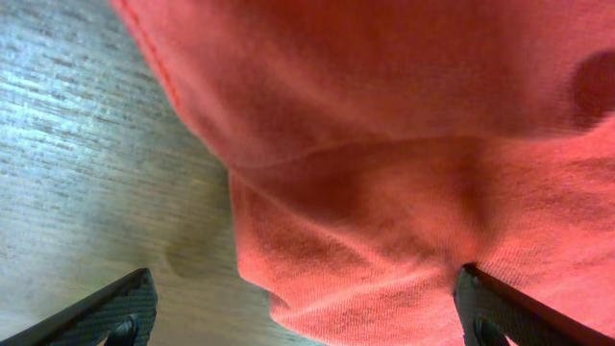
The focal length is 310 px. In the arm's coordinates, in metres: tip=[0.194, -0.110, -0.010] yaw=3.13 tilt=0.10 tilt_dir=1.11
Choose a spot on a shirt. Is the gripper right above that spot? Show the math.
Shirt: pixel (385, 192)
Spot straight below the gripper: (305, 284)
Error right in the picture ≈ 0.020 m
Error up in the picture ≈ 0.033 m
Picture right, in the arm's axes = (cos(yaw), sin(yaw)) = (cos(3.13), sin(3.13)) = (-1.000, 0.012)
Picture up, in the arm's axes = (-sin(yaw), cos(yaw)) = (-0.012, -1.000)
Move = error right × picture right + error up × picture up = 0.020 × (-1.000, 0.012) + 0.033 × (-0.012, -1.000) = (-0.020, -0.033) m
Goal = tip + move = (0.194, -0.110) + (-0.020, -0.033) = (0.174, -0.143) m
Distance to move = √((-0.020)² + (-0.033)²) = 0.039 m
Lined up (within 0.02 m)? 0.039 ≥ 0.02, so no
